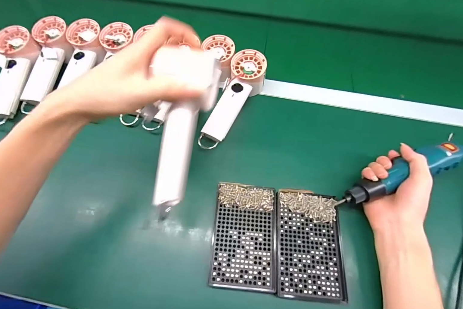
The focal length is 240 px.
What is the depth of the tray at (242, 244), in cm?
33.4
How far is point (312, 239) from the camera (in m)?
0.323
